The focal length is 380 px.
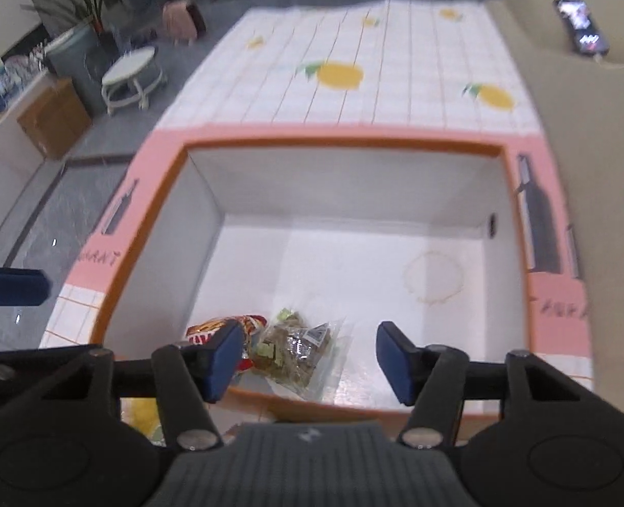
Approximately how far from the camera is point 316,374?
316mm

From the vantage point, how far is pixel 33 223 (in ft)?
3.768

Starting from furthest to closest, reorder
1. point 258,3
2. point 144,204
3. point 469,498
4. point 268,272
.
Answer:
point 258,3, point 144,204, point 268,272, point 469,498

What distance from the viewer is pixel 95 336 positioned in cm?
24.2

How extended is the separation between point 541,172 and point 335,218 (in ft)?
0.837

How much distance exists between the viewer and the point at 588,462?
0.142ft

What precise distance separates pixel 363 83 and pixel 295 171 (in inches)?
11.10

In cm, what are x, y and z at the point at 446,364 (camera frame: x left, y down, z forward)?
(-3.3, 2.8, 8.8)

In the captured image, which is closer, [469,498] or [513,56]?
[469,498]

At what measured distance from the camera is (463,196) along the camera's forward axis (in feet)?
1.074

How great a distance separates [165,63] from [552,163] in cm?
179.9

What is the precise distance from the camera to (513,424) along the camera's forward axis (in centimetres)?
5.8

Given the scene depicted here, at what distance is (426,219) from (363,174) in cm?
8.5

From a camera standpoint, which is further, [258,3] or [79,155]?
[258,3]

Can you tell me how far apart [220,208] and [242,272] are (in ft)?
0.268

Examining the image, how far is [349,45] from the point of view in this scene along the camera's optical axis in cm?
61.8

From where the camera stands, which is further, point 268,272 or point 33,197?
point 33,197

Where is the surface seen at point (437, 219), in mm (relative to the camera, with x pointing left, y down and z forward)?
(-123, -33, 362)

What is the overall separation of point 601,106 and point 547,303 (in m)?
0.391

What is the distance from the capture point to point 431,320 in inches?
12.75

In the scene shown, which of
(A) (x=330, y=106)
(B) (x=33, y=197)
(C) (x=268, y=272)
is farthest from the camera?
(B) (x=33, y=197)

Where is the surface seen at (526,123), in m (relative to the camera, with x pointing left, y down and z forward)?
(-0.289, -0.172, 0.438)

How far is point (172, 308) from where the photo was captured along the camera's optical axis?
13.49 inches
